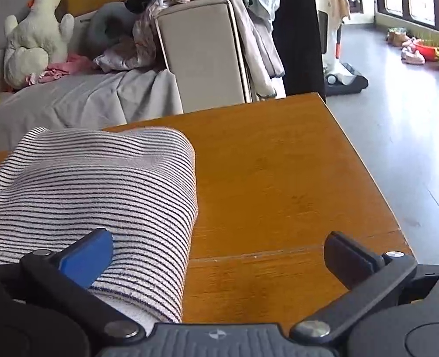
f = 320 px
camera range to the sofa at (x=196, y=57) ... 98 centimeters
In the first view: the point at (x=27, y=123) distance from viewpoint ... 113 centimeters
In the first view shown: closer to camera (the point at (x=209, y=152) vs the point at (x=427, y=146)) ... The point at (x=209, y=152)
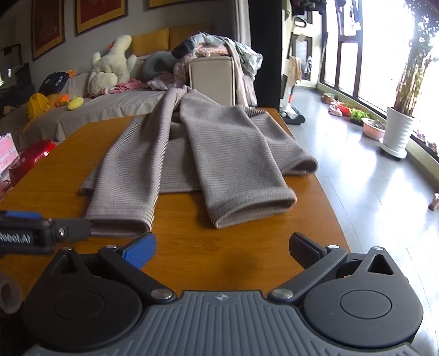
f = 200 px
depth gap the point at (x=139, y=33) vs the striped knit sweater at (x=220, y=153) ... 119 centimeters
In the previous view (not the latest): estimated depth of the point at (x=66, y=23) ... 137 centimeters
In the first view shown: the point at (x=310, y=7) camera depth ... 131 centimeters
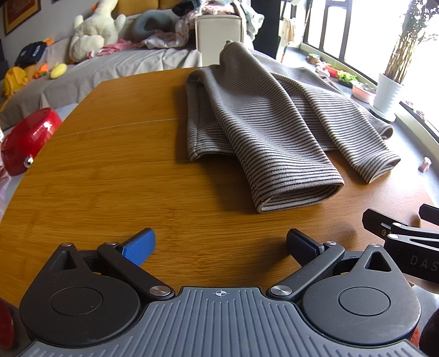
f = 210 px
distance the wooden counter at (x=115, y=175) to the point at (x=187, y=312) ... 19 centimeters
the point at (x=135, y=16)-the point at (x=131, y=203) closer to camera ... The point at (x=131, y=203)
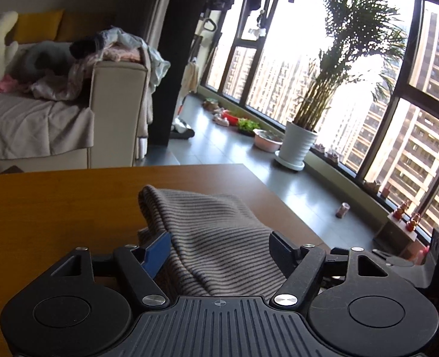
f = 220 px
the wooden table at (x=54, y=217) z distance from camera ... 24 centimeters
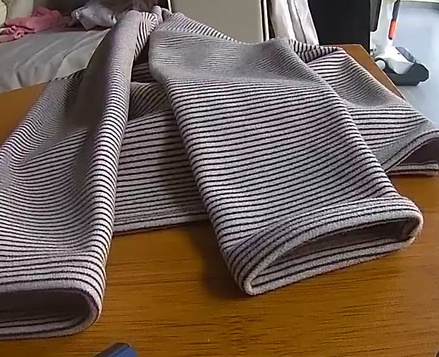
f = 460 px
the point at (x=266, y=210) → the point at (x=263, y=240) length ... 4 centimeters
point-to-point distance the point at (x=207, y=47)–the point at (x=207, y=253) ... 24 centimeters
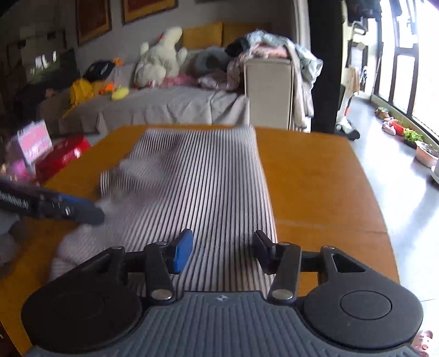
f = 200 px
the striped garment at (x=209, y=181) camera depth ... 19 centimeters
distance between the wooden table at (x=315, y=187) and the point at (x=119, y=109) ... 140 centimeters
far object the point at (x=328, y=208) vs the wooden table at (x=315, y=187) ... The wooden table at (x=315, y=187)
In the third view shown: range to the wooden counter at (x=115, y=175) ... 20 centimeters
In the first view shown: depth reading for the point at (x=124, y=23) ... 139 centimeters
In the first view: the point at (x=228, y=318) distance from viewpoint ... 17 centimeters
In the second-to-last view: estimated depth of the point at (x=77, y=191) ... 23 centimeters
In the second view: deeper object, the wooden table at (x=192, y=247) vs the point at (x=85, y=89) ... The point at (x=85, y=89)
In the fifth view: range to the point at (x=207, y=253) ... 22 centimeters
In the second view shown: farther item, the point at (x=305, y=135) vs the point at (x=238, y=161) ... The point at (x=305, y=135)
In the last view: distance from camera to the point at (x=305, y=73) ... 102 centimeters
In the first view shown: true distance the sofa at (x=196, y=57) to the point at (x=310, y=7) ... 72 centimeters
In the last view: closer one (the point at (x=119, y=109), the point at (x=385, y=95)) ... The point at (x=119, y=109)
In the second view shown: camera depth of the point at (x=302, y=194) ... 23 centimeters
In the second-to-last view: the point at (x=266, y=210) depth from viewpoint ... 23 centimeters
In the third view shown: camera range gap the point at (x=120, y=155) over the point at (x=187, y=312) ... 18 centimeters
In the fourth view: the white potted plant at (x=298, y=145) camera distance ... 190 centimeters
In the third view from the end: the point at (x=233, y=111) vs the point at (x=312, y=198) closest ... The point at (x=312, y=198)
